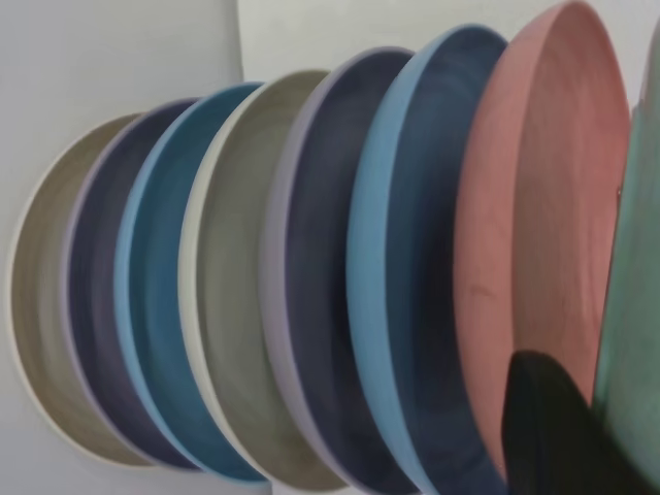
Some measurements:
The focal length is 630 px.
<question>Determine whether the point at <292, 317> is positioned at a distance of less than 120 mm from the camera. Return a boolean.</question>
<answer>False</answer>
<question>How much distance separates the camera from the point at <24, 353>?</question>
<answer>297 mm.</answer>
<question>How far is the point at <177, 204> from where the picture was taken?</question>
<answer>271 mm.</answer>
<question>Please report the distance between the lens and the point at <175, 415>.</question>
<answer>261 mm.</answer>
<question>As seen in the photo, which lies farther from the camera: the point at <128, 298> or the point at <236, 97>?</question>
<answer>The point at <236, 97>.</answer>
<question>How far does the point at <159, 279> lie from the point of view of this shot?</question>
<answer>261 mm.</answer>
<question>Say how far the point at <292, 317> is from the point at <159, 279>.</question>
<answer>82 mm.</answer>
